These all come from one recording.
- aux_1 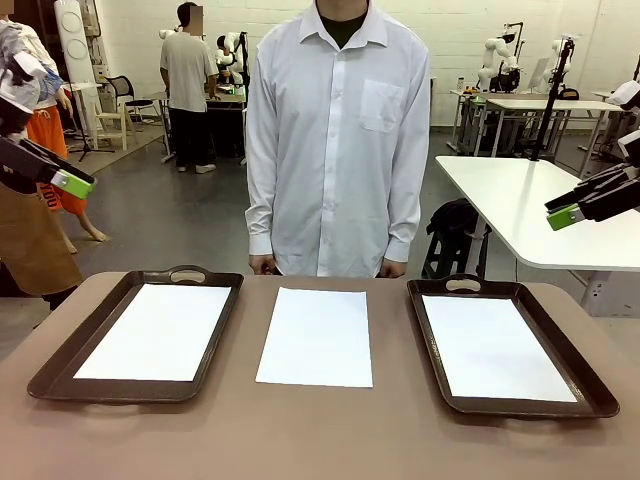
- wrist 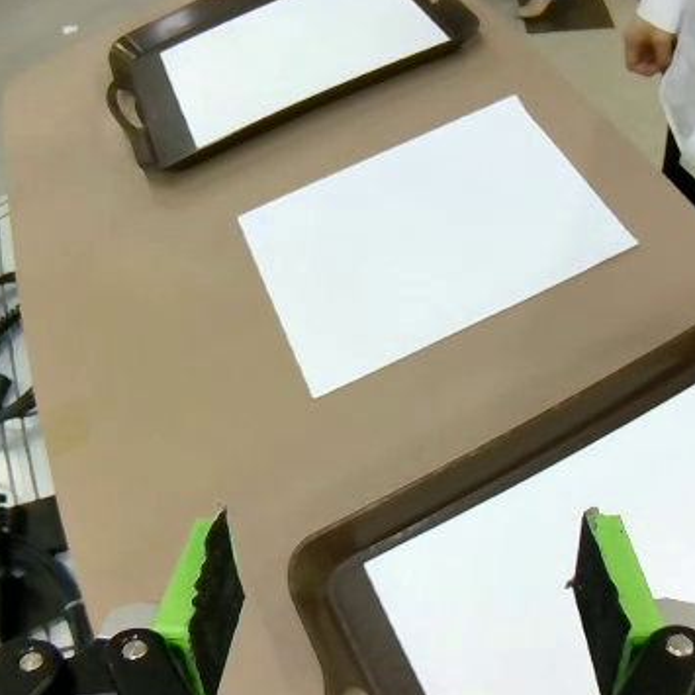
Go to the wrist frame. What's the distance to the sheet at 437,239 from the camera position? 599 mm
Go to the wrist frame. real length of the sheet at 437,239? 292 mm
